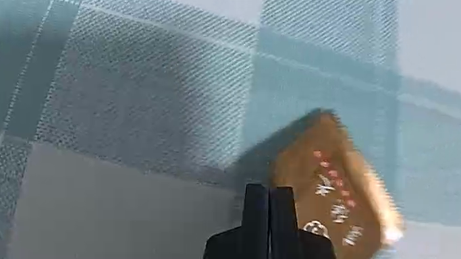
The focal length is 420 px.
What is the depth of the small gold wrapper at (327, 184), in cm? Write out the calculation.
True size ≈ 5.1 cm
Edge pixels: (294, 136), (376, 255)
Apparent size = √((376 − 294)² + (255 − 136)²) = 145 px
Depth = focal length × true size ÷ apparent size = 420 × 5.1 ÷ 145 = 14.8 cm
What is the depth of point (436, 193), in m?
0.173
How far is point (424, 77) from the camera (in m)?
0.194
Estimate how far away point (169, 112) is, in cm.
14.7
